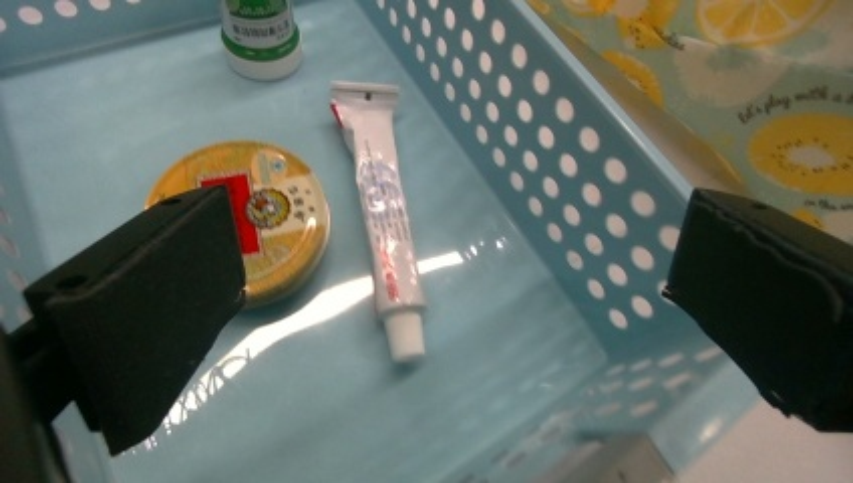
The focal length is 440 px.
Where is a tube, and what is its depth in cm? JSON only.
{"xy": [383, 220], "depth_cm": 18.6}
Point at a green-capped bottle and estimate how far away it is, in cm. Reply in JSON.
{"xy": [258, 35], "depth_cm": 20.9}
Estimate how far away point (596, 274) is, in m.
0.180
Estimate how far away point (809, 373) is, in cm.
6.0
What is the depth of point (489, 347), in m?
0.187
